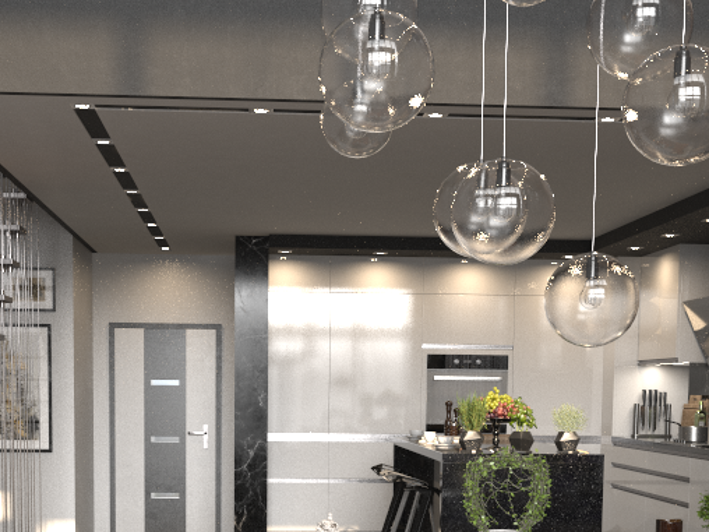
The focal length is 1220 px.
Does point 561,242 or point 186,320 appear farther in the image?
point 186,320

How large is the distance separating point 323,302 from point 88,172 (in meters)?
3.32

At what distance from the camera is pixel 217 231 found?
922cm

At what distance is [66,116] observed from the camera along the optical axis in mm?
5454

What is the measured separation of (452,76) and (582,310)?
7.50 ft

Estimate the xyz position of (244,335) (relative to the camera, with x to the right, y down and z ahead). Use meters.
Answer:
(-0.84, 0.53, 9.39)

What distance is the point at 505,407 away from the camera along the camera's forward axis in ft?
22.4

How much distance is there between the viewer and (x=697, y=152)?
259cm

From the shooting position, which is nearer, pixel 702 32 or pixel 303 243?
pixel 702 32

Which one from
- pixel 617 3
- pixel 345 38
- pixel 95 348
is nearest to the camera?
pixel 345 38

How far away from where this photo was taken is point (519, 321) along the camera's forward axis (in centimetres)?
992

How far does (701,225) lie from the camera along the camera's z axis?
7.96 m

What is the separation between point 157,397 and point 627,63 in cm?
824

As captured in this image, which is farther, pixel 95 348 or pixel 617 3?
pixel 95 348

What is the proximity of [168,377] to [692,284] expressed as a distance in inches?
177

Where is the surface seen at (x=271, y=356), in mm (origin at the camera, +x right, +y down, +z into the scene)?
(-658, 713, 9725)

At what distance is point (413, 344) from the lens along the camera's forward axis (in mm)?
9836

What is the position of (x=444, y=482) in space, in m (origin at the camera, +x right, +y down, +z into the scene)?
(0.49, 1.17, 6.60)

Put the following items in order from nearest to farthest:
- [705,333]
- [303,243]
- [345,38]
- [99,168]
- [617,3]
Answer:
[345,38] < [617,3] < [99,168] < [705,333] < [303,243]

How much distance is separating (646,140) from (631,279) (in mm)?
594

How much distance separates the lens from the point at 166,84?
5.08m

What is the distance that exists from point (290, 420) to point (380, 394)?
2.45 ft

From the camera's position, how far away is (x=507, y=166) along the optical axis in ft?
9.24
